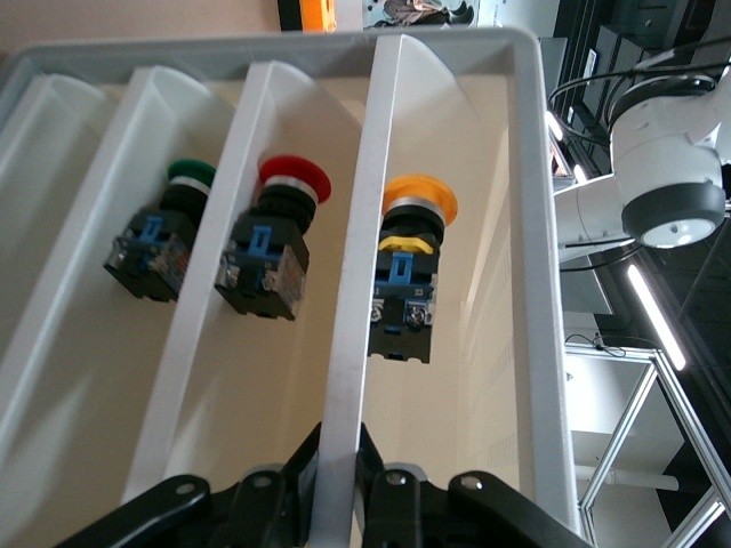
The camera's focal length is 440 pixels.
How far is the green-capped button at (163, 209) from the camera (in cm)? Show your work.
True size ≈ 8.0 cm
Opposite edges: (135, 297), (179, 160)
Size in pixels = √((179 - 135)² + (297 - 160)²) = 144 px
Distance = focal length × true size / size in pixels = 440 × 8.0 / 144 = 24.4 cm
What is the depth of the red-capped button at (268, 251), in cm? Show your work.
True size ≈ 7.9 cm
Opposite edges: (252, 313), (294, 155)
Size in pixels = √((294 - 252)² + (313 - 155)²) = 163 px
Distance = focal length × true size / size in pixels = 440 × 7.9 / 163 = 21.3 cm
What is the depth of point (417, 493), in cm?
10.7
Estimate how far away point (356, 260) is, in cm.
17.1
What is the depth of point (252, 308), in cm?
20.3
